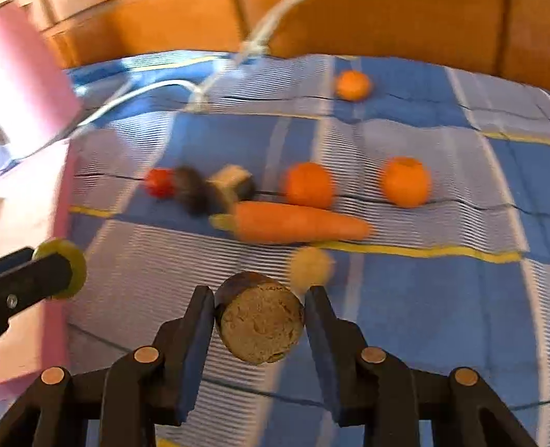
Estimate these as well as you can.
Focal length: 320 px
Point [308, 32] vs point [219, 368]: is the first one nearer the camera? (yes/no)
no
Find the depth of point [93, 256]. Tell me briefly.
Point [93, 256] appears at a camera distance of 232 mm.
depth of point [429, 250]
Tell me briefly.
Relative to the camera, point [429, 250] sits at a depth of 203 mm.
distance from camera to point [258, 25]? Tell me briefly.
Point [258, 25] sits 397 mm from the camera.
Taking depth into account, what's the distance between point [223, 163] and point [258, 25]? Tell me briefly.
The distance from point [223, 163] to point [258, 25] is 260 mm.
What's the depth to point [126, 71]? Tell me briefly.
The z-distance from the camera to point [126, 71] is 452 mm.
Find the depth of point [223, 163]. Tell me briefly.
From where the picture was taken, point [223, 163] is about 283 mm away.
